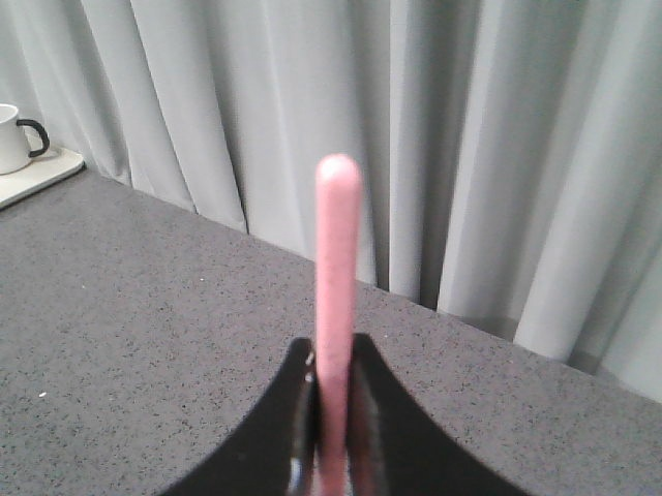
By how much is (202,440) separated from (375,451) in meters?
0.419

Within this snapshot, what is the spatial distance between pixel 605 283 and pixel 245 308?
364mm

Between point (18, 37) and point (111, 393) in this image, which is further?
point (18, 37)

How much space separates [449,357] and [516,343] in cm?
7.9

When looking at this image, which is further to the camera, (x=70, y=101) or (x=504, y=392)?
(x=70, y=101)

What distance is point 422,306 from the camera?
24.68 inches

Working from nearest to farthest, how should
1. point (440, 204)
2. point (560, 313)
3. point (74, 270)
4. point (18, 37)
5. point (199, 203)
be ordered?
point (560, 313) < point (440, 204) < point (74, 270) < point (199, 203) < point (18, 37)

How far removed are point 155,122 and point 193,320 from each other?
0.269 meters

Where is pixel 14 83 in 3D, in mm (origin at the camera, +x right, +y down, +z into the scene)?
(-515, -252, 845)

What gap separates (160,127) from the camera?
663 millimetres

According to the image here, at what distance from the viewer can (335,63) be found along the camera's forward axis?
1.522 feet

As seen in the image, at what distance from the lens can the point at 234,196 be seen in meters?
0.665

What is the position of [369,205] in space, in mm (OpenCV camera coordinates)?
(46, -34, 555)

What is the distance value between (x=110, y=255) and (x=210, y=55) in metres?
0.285

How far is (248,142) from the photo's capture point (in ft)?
1.989

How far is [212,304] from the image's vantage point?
581 millimetres

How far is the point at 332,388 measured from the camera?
0.095 metres

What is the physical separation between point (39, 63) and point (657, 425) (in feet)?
2.897

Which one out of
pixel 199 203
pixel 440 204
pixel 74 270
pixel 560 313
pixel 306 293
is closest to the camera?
pixel 560 313

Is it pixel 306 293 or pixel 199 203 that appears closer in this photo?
pixel 306 293

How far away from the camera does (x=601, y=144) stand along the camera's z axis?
0.387 meters

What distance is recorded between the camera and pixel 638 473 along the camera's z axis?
1.359ft

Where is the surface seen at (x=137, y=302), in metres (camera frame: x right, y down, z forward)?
(-0.219, 0.076, 0.587)
